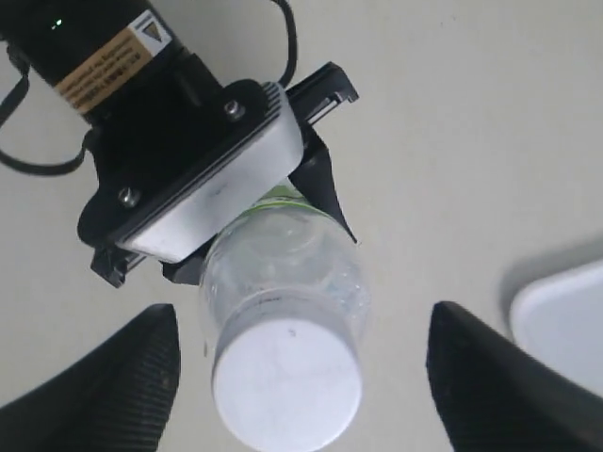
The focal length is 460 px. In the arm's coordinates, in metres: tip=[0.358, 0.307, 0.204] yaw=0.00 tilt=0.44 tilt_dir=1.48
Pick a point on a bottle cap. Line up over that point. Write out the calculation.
Bottle cap: pixel (287, 381)
Spot straight below the gripper: (305, 339)
Offset right in the image ≈ -0.004 m
Offset up in the image ≈ -0.009 m
Image right, in the arm's axes = (cos(yaw), sin(yaw)) = (cos(0.00), sin(0.00)) = (1.000, 0.000)
Image up, in the arm's axes = (-sin(yaw), cos(yaw)) = (0.000, 1.000)
Move = offset right * image right + offset up * image up = -0.004 * (1.000, 0.000) + (-0.009) * (0.000, 1.000) = (-0.004, -0.009) m
New position = tip + move = (0.358, 0.307) + (-0.004, -0.009) = (0.354, 0.298) m
Length of the move = sqrt((-0.004)^2 + (-0.009)^2) = 0.010 m
Lined up before moving (within 0.02 m)? 0.010 < 0.02, so yes
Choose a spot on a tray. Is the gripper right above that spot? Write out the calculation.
Tray: pixel (565, 312)
Spot straight below the gripper: (305, 339)
Offset right in the image ≈ 0.224 m
Offset up in the image ≈ -0.021 m, ignoring height (the point only appears above the landing spot because of the viewpoint)
Image right, in the arm's axes = (cos(yaw), sin(yaw)) = (cos(0.00), sin(0.00)) = (1.000, 0.000)
Image up, in the arm's axes = (-sin(yaw), cos(yaw)) = (0.000, 1.000)
Move = offset right * image right + offset up * image up = 0.224 * (1.000, 0.000) + (-0.021) * (0.000, 1.000) = (0.224, -0.021) m
New position = tip + move = (0.358, 0.307) + (0.224, -0.021) = (0.582, 0.286) m
Length of the move = sqrt(0.224^2 + (-0.021)^2) = 0.225 m
Lined up (within 0.02 m)? 0.225 >= 0.02, so no
